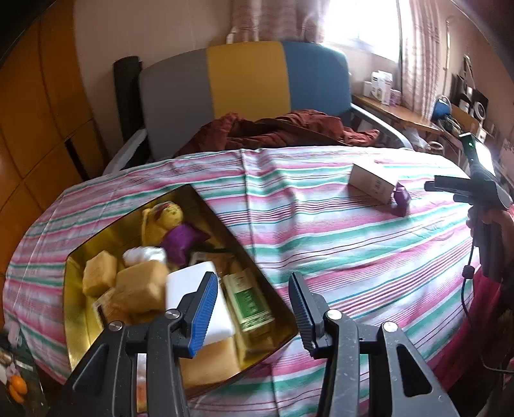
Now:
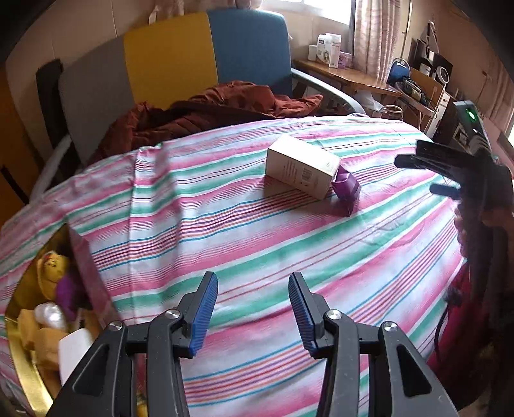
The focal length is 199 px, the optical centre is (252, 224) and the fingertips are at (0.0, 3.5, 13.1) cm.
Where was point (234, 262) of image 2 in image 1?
[335, 231]
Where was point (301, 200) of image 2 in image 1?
[372, 202]
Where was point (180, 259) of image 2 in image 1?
[297, 224]
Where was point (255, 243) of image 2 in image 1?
[347, 222]
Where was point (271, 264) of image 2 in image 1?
[358, 236]
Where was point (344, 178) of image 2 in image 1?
[401, 189]
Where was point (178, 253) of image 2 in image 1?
[296, 220]
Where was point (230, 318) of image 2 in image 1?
[335, 264]
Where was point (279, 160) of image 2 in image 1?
[359, 173]
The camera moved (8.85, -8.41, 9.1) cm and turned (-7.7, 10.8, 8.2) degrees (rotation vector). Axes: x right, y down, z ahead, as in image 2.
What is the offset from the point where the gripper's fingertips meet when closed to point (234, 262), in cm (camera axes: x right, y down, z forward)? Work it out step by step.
Same point in image 1: (335, 231)
Lens distortion: small
Corrected for the turn = (335, 231) rotated by (7.7, -10.8, -8.2) degrees = (293, 196)
Shift in y = 196 - 262 = -66 px
Pixels from centre = 196 - 224 = -28 px
Depth = (focal length × move down - pixels from centre × move ahead) / shift = (199 × (-8.41) - (-28) × 9.1) / (-66) = (-1673.59 - (-254.8)) / (-66) = -1418.79 / (-66) = 21.5 cm
Right of the camera = (x - centre x) × depth / focal length = (234 - 252) × 21.5 / 199 = -1.9 cm
Down from the camera = (y - centre y) × depth / focal length = (262 - 224) × 21.5 / 199 = 4.1 cm
From the fingertips = (right, down, depth) - fingertips = (-1.9, 4.1, 21.5) - (0.0, 3.5, 13.1) = (-1.9, 0.6, 8.4) cm
Between the fingers? no
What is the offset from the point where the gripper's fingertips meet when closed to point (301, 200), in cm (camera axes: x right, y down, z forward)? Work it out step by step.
Same point in image 1: (372, 202)
Lens distortion: too large to triangulate
Depth by eye ≈ 26.9 cm
Right of the camera ≈ 6.8 cm
Down from the camera ≈ -3.4 cm
From the fingertips = (right, down, depth) - fingertips = (6.8, -3.4, 26.9) - (0.0, 3.5, 13.1) = (6.8, -6.9, 13.8) cm
Between the fingers? no
